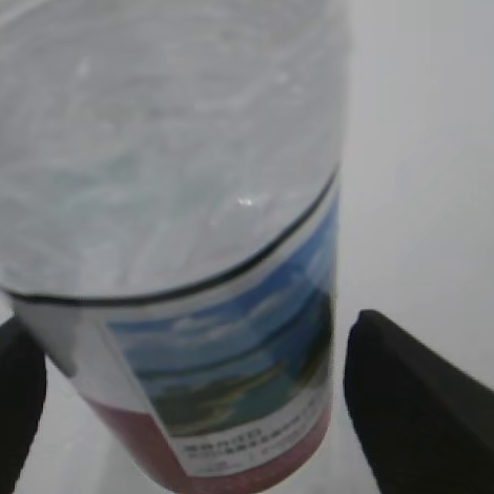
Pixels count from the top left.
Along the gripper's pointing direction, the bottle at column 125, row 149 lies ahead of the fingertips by 6.8 in.
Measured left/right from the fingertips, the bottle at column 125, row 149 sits 1.3 in to the left.
